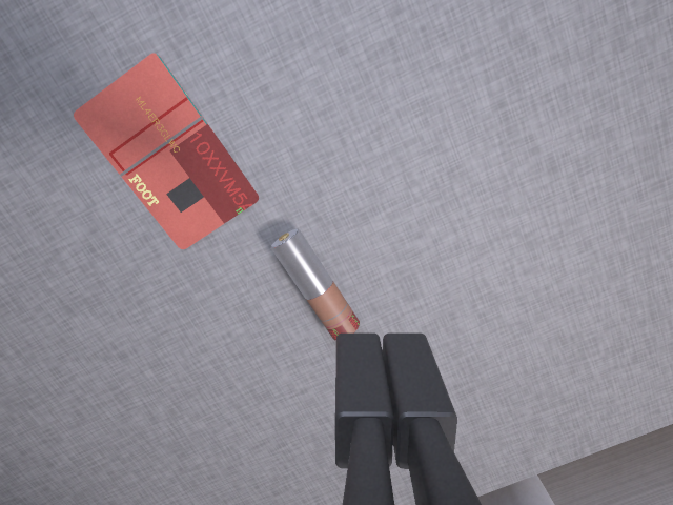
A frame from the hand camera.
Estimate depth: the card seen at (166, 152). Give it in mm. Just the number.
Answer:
217
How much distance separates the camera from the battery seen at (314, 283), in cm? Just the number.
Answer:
22.4
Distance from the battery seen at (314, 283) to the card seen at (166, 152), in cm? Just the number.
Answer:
10.2
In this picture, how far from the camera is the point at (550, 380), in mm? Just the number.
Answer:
270
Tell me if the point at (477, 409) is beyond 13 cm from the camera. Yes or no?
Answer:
yes
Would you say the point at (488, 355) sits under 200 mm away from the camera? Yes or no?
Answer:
no
